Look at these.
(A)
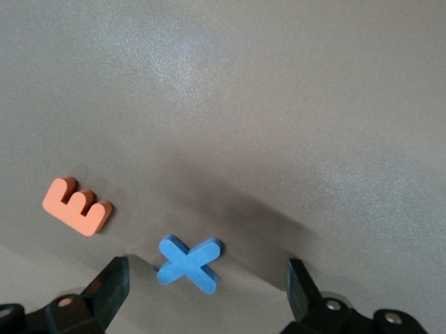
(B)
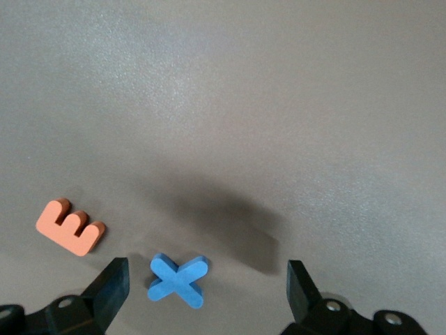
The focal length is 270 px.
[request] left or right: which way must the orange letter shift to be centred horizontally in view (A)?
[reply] Right.
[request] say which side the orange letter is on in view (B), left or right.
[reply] Left.
